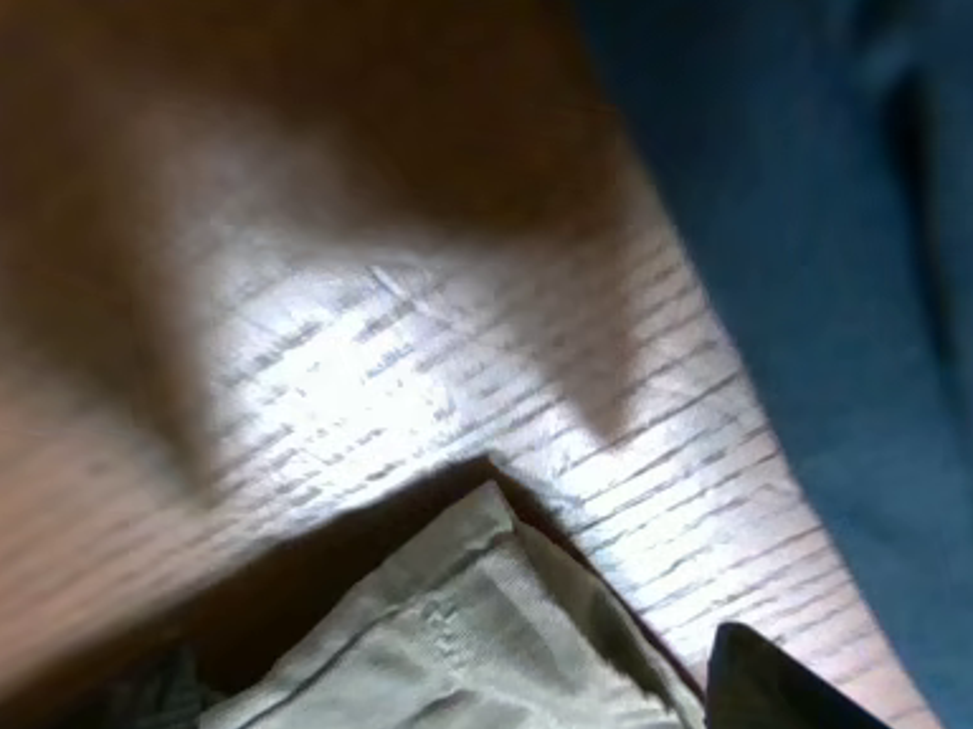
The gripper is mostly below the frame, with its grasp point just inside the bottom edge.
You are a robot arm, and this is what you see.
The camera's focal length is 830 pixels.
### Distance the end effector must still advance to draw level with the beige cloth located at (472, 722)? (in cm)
1.6 centimeters

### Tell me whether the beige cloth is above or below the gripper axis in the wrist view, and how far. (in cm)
Down by 2.1 centimeters

